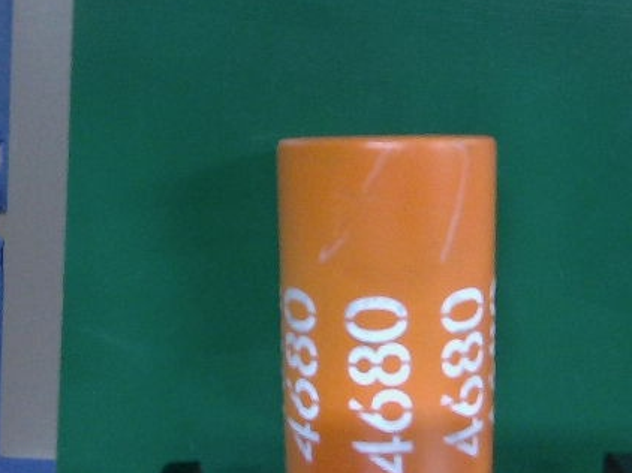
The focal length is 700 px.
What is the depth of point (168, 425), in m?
0.167
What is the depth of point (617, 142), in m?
0.172
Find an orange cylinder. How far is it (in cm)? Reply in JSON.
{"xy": [385, 217], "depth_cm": 12.6}
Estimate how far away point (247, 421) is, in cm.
16.9
